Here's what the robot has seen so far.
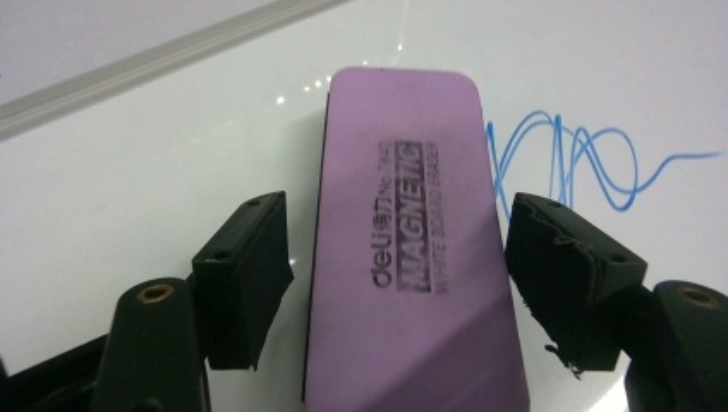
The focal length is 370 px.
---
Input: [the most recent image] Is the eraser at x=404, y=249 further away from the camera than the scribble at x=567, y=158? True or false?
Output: False
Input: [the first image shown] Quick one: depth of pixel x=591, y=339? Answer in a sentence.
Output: Pixel x=591, y=339 sits about 2.8 inches away.
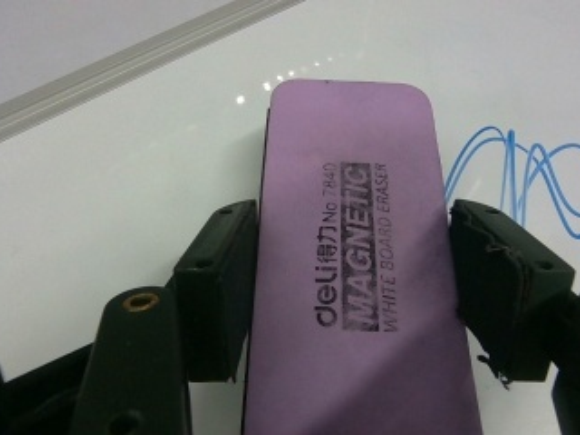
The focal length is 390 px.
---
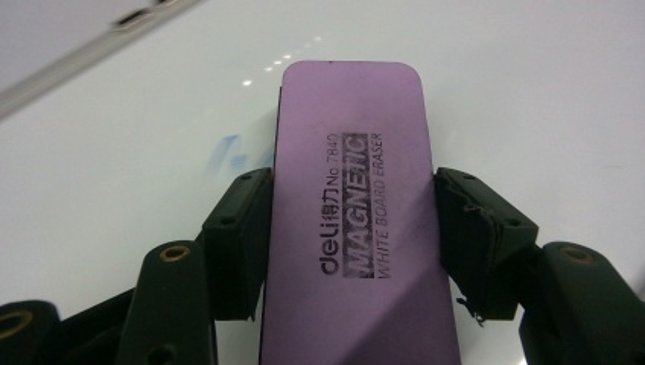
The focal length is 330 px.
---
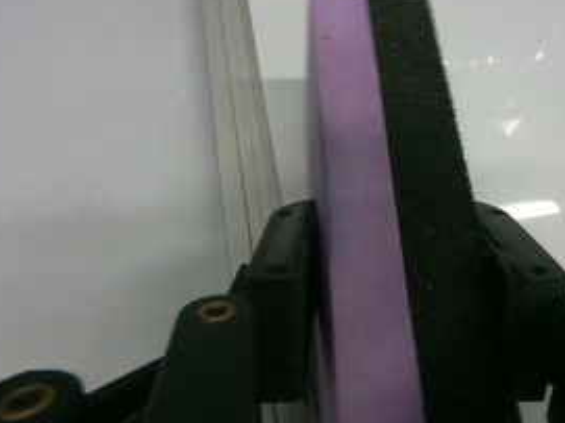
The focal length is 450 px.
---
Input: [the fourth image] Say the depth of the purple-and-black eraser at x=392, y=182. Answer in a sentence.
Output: I'd estimate 3.4 inches.
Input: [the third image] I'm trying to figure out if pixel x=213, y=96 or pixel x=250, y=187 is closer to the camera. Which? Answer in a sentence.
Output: Pixel x=250, y=187 is closer.
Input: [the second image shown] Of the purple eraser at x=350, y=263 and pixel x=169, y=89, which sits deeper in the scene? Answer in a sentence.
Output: Pixel x=169, y=89, it's more distant.
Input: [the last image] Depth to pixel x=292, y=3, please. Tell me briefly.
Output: About 7.1 inches from the camera.
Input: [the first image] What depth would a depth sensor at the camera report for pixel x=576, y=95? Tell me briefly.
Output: Approximately 6.6 inches.
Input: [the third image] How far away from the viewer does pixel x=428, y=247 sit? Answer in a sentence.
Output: I'd say 3.4 inches.
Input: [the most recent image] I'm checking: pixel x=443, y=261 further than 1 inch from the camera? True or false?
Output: True
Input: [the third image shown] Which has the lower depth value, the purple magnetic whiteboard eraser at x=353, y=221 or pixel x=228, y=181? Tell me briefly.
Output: Closer: the purple magnetic whiteboard eraser at x=353, y=221
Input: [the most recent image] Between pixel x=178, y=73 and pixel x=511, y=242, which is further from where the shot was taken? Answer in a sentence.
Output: I'd go with pixel x=178, y=73.
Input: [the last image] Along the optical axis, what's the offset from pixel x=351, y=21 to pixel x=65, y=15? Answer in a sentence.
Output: It's 3.1 inches farther away.
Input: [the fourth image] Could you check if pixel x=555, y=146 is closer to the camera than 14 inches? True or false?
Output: True
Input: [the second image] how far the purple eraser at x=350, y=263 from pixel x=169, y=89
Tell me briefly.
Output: Around 4.8 inches.
